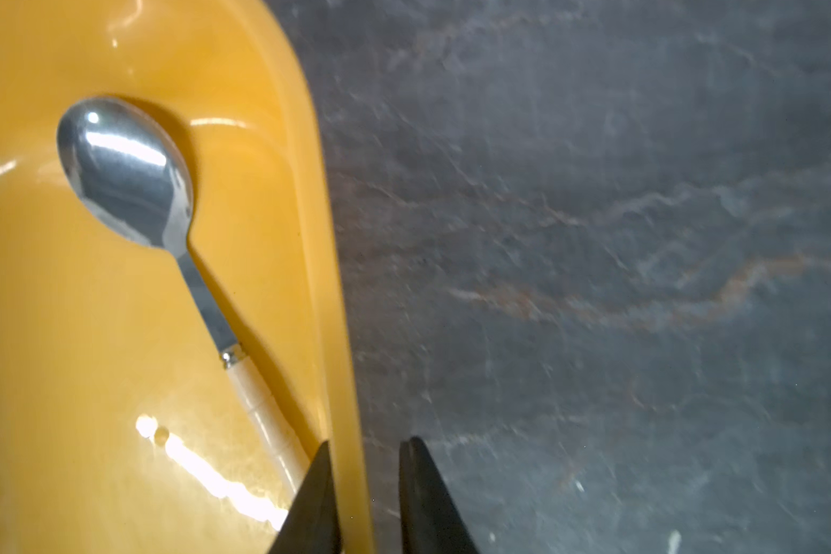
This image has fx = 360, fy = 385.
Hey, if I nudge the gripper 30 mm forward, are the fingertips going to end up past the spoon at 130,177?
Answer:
no
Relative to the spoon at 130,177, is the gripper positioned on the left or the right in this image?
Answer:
right
